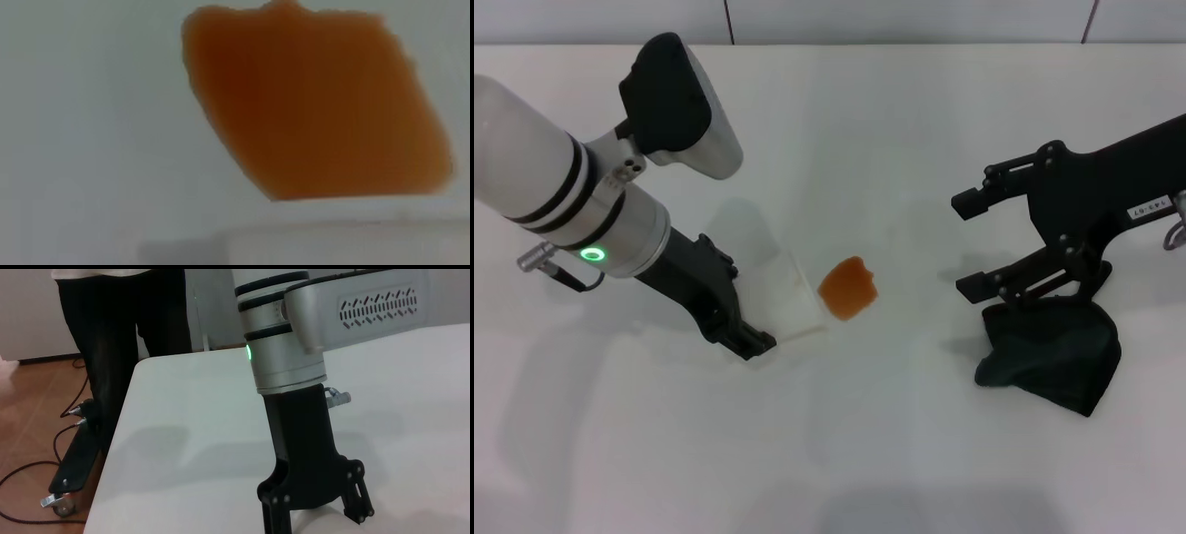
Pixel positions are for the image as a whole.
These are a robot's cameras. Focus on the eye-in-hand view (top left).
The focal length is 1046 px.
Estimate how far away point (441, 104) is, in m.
0.237
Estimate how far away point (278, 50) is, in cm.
24.0
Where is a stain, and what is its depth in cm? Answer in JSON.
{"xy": [321, 107], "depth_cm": 23.5}
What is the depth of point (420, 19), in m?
0.246
